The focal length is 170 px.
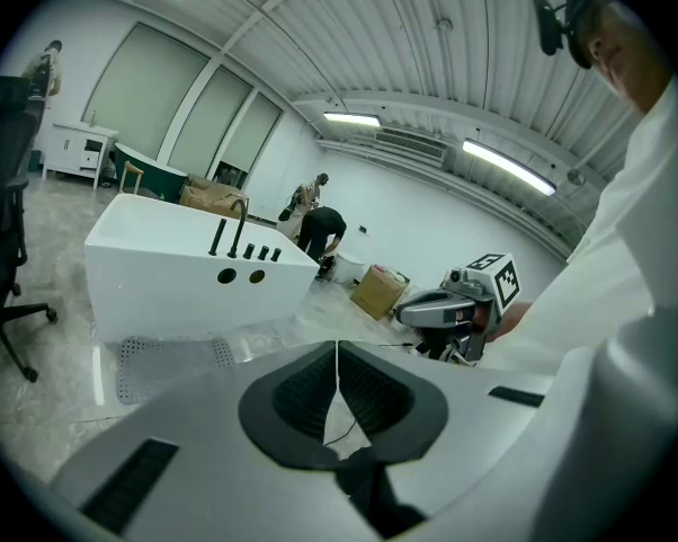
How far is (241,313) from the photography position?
1.071m

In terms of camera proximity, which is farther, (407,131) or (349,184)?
(349,184)

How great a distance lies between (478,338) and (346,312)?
82.45 inches

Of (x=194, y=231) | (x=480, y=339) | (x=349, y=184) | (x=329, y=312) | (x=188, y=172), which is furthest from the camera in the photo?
(x=349, y=184)

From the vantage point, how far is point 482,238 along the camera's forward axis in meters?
2.530

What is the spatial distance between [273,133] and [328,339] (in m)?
4.099

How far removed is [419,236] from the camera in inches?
120.08

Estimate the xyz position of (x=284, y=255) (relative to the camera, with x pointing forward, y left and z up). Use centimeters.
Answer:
(127.0, 42.1, 12.0)

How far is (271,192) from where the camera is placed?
12.404 ft

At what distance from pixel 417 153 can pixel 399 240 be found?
1639 millimetres

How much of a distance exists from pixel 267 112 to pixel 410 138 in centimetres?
295.9

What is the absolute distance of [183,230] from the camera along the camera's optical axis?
0.728 m

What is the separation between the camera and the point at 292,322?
150.7 centimetres

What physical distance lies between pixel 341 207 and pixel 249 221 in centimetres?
220.7

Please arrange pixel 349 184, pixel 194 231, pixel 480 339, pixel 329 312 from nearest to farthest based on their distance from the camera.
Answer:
pixel 480 339
pixel 194 231
pixel 329 312
pixel 349 184

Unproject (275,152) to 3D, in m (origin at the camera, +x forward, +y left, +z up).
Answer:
(3.231, 1.447, 2.691)

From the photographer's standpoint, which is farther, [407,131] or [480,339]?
[407,131]

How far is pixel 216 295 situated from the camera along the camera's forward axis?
840 millimetres

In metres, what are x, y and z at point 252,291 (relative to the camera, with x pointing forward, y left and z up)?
(1.040, 0.563, -0.137)

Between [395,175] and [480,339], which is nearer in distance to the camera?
[480,339]

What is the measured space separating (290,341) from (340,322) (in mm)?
780

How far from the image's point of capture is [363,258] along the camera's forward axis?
11.744ft

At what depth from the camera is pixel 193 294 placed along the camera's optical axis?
72.1 centimetres
